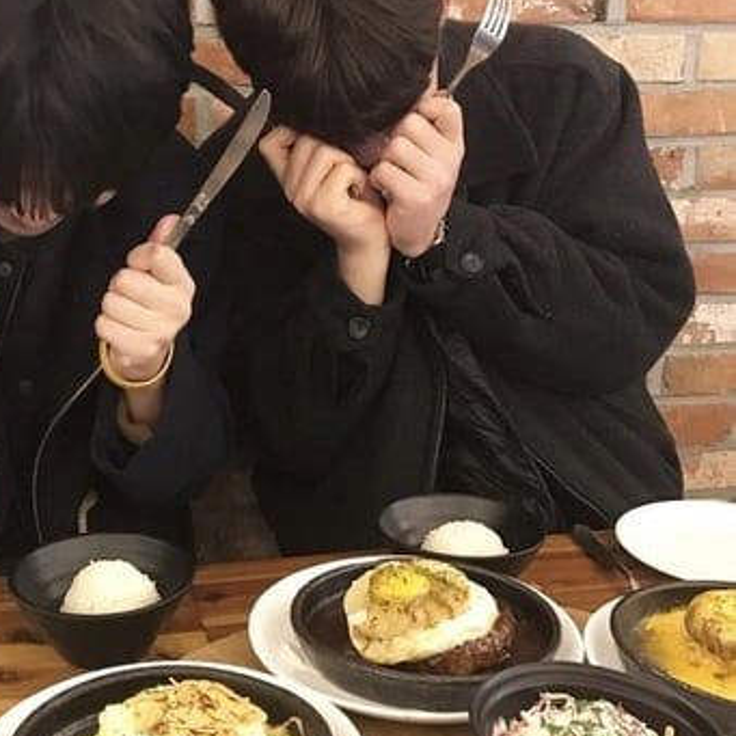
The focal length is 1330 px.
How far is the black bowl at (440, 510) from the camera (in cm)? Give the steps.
Edges: (382, 513), (541, 545)
Real span across the line of sight ≈ 14.1 cm
Span in the image = sqrt((541 - 382)^2 + (545 - 513)^2) = 162 px
Depth = focal length * real span / span in the image = 1330 * 14.1 / 162 = 115.8 cm
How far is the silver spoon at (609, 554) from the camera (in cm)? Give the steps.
Edges: (573, 526), (640, 586)
Real span across the line of sight ≈ 8.0 cm
Span in the image = sqrt((640 - 573)^2 + (586 - 526)^2) = 90 px
Depth = focal length * real span / span in the image = 1330 * 8.0 / 90 = 118.2 cm
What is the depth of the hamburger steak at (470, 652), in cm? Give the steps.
Edges: (400, 667), (503, 605)
Real span across the line of sight ≈ 8.4 cm
Span in the image = sqrt((503 - 400)^2 + (667 - 605)^2) = 120 px
Depth = focal length * real span / span in the image = 1330 * 8.4 / 120 = 93.1 cm
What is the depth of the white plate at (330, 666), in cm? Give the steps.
Edges: (247, 626), (584, 657)
Real span across the line of sight ≈ 25.3 cm
Span in the image = sqrt((584 - 247)^2 + (657 - 626)^2) = 338 px
Depth = focal length * real span / span in the image = 1330 * 25.3 / 338 = 99.6 cm
